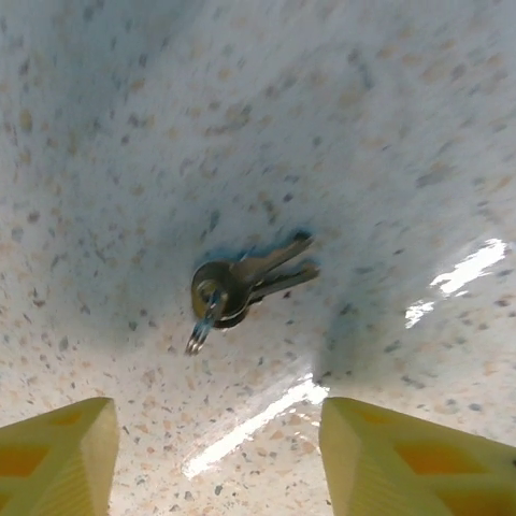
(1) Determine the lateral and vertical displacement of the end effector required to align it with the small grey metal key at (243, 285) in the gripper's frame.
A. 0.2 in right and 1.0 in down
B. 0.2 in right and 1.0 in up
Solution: B
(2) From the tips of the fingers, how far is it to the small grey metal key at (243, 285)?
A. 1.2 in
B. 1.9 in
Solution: A
